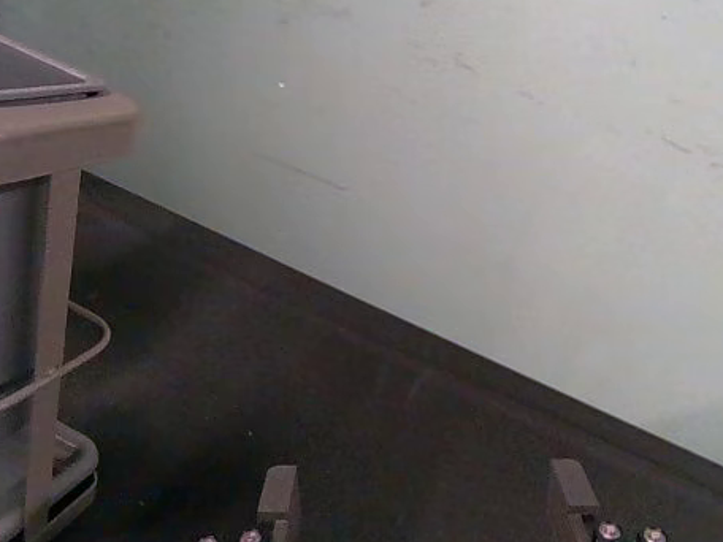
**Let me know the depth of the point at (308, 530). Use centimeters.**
About 28.3cm.

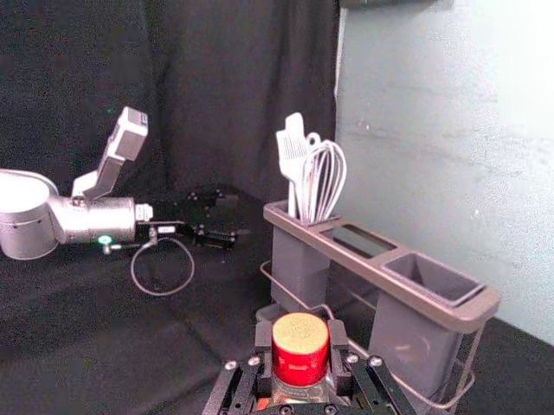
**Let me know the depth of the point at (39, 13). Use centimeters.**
About 61.6cm.

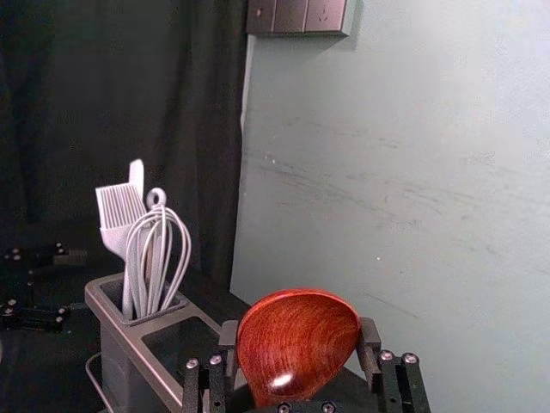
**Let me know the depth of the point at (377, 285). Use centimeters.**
About 73.3cm.

